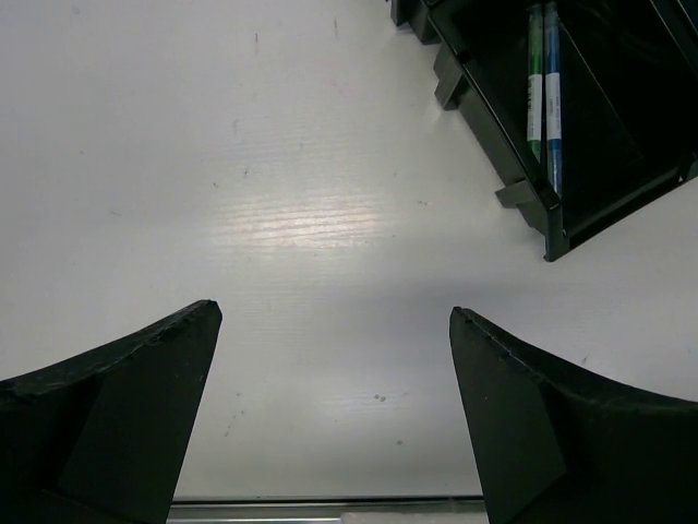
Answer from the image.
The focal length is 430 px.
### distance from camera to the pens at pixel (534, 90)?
0.316 m

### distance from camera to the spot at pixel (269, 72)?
0.340 m

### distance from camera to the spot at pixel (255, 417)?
0.358 m

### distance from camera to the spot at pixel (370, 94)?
0.336 m

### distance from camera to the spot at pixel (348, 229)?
0.343 m

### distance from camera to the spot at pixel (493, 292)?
0.338 m

